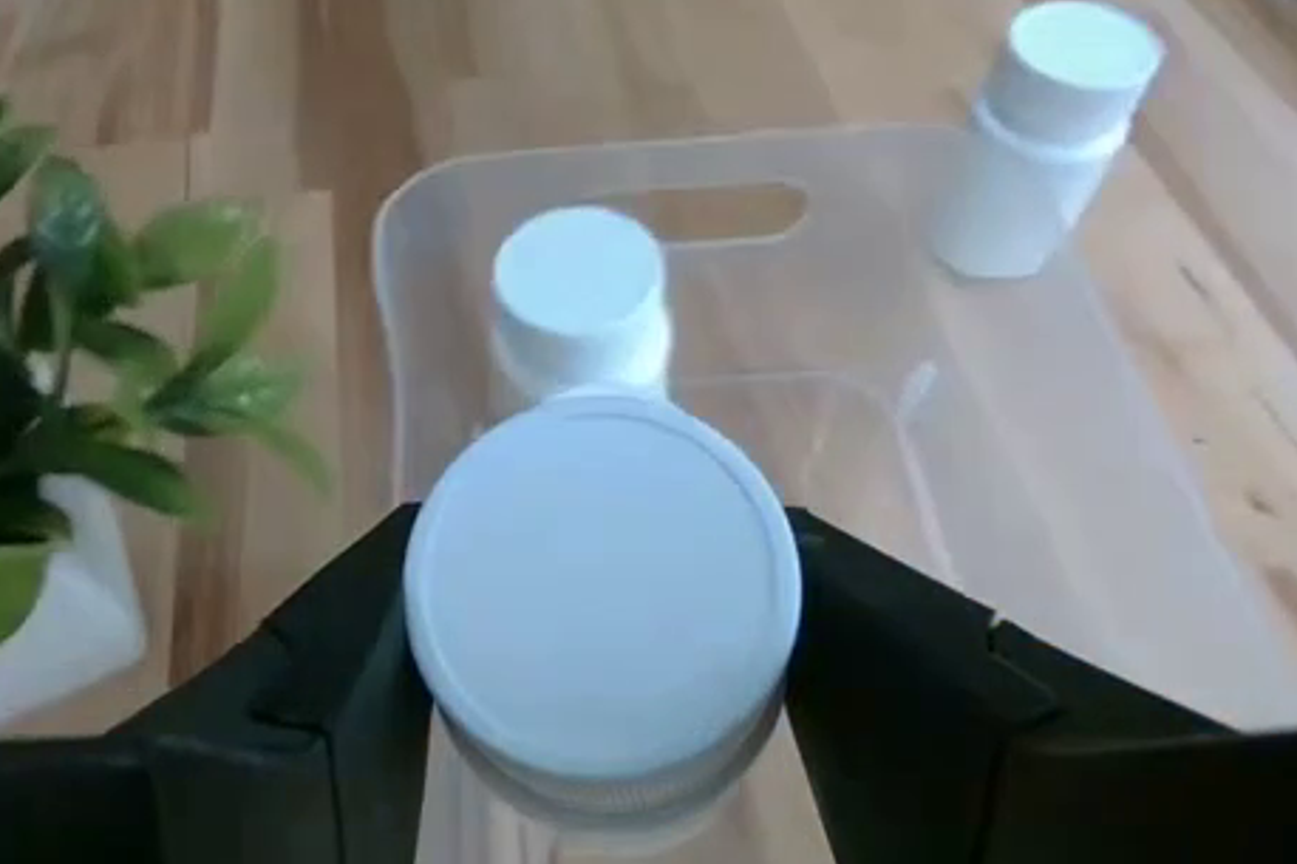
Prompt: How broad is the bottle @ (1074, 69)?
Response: 39 mm.

